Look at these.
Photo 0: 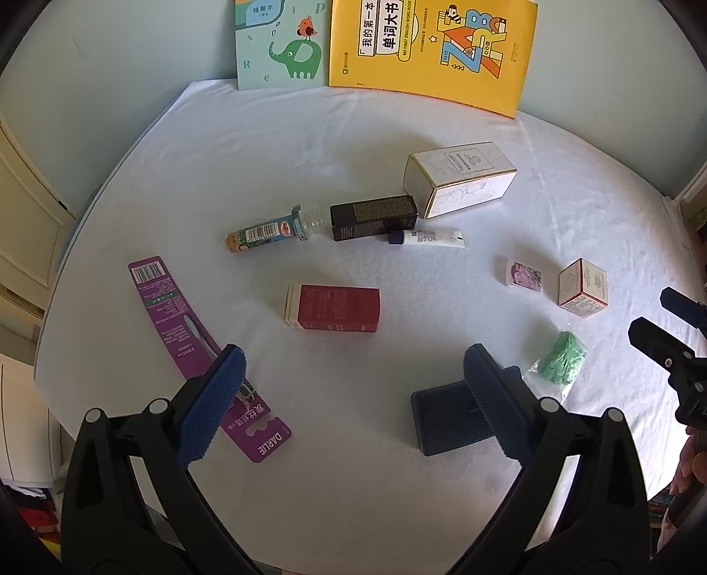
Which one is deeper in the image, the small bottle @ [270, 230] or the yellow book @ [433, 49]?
yellow book
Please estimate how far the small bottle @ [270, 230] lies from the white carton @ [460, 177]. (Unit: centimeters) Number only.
18
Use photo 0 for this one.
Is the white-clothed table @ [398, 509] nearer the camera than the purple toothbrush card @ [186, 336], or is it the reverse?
white-clothed table
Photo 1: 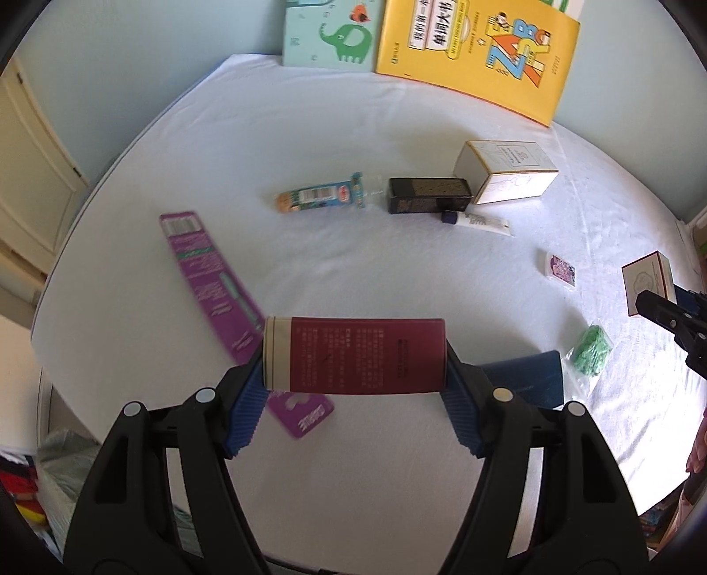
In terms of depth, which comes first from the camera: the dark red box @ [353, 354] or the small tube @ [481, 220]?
dark red box
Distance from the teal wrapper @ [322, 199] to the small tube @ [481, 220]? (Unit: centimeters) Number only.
15
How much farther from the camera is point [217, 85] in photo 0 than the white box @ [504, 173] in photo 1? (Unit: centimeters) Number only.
20
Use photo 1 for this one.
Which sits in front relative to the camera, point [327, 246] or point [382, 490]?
point [382, 490]
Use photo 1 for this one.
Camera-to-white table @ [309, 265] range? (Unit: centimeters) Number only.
22
